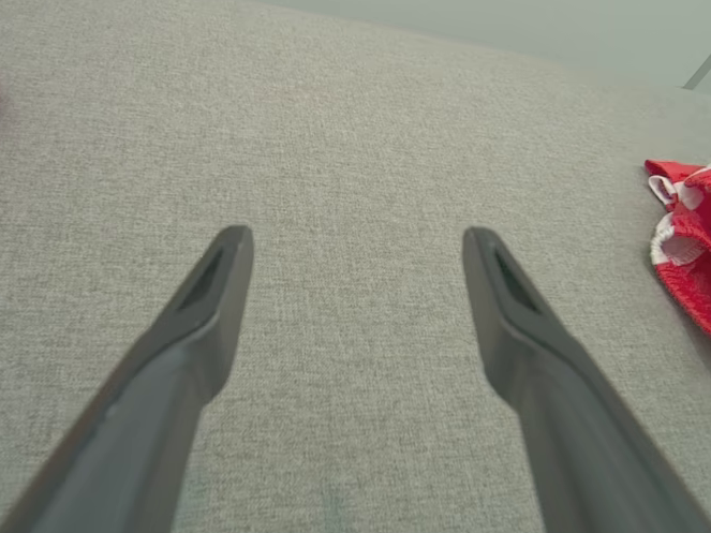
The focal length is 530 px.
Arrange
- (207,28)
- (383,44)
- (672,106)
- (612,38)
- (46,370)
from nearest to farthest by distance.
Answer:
1. (46,370)
2. (207,28)
3. (383,44)
4. (672,106)
5. (612,38)

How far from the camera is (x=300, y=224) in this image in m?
0.228

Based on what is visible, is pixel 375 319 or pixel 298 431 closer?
pixel 298 431

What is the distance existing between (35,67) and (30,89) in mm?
19

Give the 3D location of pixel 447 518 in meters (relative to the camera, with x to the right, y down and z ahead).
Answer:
(0.031, 0.084, 0.184)

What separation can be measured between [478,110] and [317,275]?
0.616ft

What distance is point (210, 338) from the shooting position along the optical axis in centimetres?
8.0

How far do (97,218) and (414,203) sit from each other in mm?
143

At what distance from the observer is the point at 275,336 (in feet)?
0.639

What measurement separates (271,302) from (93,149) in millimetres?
106

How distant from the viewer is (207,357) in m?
0.081

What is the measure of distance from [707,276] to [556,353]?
25.7 cm

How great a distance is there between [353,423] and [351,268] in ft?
0.208

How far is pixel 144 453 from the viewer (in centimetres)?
6.6

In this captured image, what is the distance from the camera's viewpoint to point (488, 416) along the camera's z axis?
0.206 m

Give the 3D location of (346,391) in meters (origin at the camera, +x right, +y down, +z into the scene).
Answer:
(-0.003, 0.045, 0.193)

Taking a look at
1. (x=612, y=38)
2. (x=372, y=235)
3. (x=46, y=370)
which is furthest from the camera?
(x=612, y=38)

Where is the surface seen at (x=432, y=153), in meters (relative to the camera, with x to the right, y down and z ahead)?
(0.043, -0.063, 0.288)

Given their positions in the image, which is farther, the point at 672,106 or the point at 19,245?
the point at 672,106

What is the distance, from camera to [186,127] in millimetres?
244

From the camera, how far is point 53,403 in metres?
0.162

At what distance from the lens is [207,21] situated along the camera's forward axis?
319 mm

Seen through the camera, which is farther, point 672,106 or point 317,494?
point 672,106
